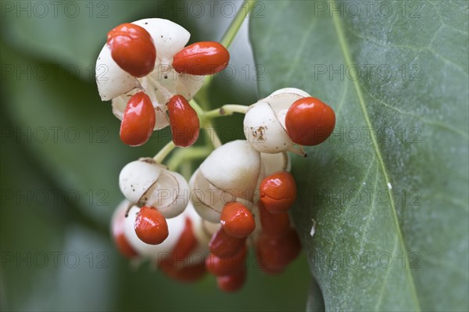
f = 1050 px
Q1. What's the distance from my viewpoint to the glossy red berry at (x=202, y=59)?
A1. 10.4 centimetres

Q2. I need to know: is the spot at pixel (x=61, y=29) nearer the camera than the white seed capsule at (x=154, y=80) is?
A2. nope

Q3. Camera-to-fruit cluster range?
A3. 10.8 centimetres

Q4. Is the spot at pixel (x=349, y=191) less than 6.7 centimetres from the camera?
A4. nope

